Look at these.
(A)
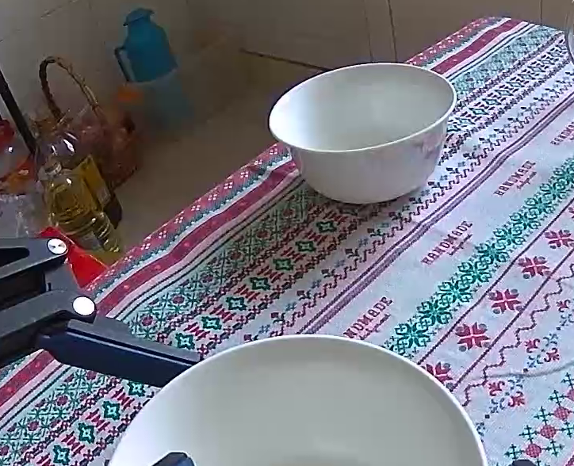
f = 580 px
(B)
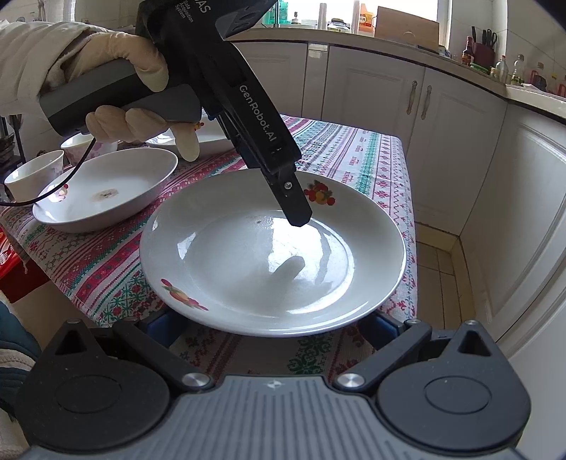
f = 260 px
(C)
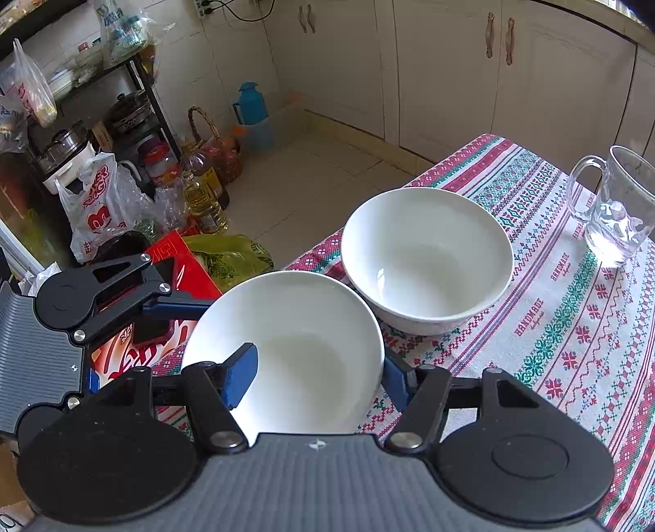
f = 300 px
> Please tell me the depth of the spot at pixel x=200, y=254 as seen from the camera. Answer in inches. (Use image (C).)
Around 29.8 in
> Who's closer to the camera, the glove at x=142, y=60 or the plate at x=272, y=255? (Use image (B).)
The glove
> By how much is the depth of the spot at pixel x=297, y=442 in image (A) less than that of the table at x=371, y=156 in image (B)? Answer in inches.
9.8 in
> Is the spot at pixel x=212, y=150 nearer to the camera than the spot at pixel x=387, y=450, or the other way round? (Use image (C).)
The spot at pixel x=387, y=450
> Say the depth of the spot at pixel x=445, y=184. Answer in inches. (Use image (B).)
Around 36.8 in
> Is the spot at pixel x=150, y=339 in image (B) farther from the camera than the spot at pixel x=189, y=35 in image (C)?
Nope
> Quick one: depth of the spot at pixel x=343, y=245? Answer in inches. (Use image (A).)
Around 13.2 in
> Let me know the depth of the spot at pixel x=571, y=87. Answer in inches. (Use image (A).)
Around 16.6 in
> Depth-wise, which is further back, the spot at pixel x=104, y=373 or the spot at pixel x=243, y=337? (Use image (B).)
The spot at pixel x=243, y=337
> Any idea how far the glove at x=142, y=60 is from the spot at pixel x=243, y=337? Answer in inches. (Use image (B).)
Around 7.2 in
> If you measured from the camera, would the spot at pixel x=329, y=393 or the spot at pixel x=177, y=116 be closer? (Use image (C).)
The spot at pixel x=329, y=393
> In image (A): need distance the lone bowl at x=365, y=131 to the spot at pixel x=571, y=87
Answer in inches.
Around 7.0 in
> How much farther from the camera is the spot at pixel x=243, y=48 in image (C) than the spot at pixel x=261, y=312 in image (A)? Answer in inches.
34.6 in
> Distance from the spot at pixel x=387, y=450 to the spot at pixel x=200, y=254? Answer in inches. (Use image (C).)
Around 30.6 in
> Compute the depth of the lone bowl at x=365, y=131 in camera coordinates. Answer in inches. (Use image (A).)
Around 15.4 in
